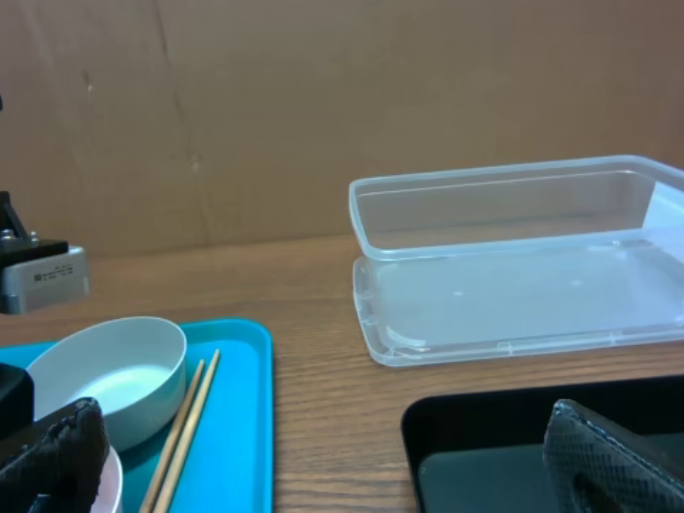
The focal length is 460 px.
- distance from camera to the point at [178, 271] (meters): 0.583
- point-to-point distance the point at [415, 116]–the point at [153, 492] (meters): 0.491
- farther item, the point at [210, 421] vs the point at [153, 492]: point at [210, 421]
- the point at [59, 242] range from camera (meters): 0.222
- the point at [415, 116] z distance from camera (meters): 0.586
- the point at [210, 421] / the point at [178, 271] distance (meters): 0.283
